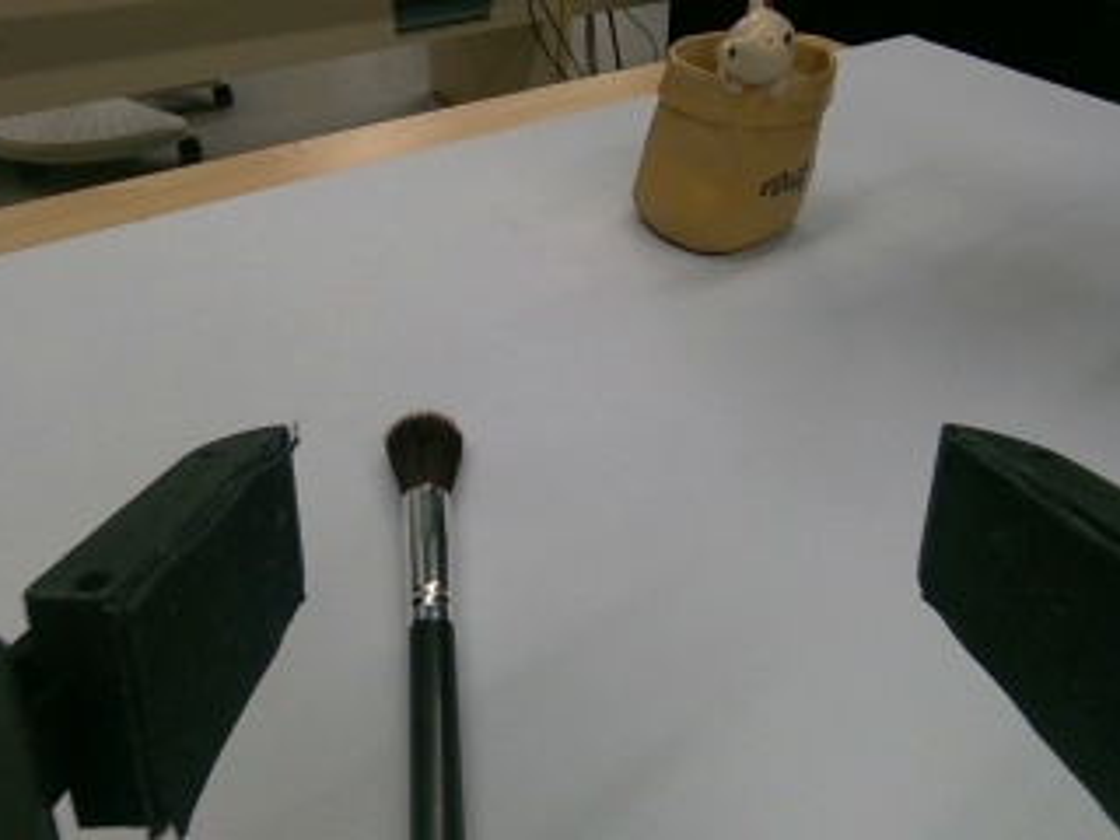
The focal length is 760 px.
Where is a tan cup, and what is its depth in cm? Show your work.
Pixel: (729, 141)
Opposite edges: (651, 118), (814, 159)
Size in pixels = √((814 - 651)² + (159 - 118)²) = 168 px
Real size ≈ 7.5 cm
Distance = focal length × real size / size in pixels = 760 × 7.5 / 168 = 33.9 cm
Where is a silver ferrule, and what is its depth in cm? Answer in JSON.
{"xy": [425, 498], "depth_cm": 22.8}
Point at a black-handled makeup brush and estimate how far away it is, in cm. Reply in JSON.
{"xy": [425, 446], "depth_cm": 24.2}
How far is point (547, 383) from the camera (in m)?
0.285
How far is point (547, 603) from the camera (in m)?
0.214
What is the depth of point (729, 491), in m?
0.247
